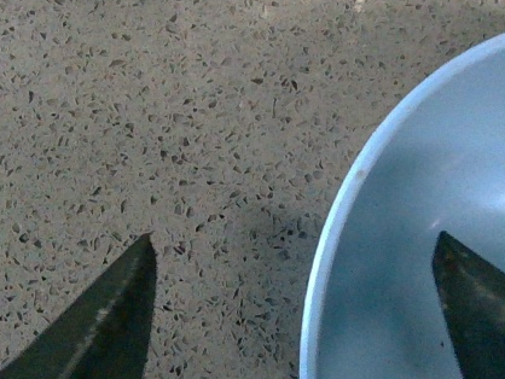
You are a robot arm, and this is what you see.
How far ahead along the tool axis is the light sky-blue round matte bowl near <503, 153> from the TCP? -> 3.2 cm.
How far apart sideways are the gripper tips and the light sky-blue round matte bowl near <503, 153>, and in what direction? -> Right by 6.1 cm.
